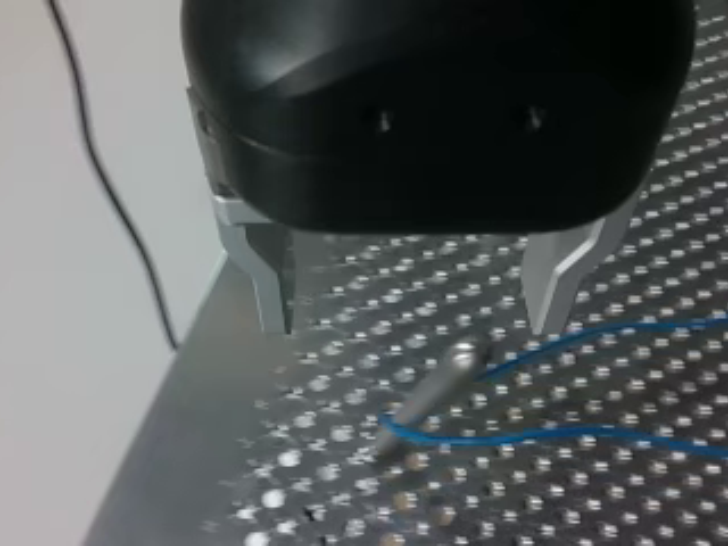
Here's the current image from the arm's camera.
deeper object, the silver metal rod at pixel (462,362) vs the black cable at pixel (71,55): the black cable
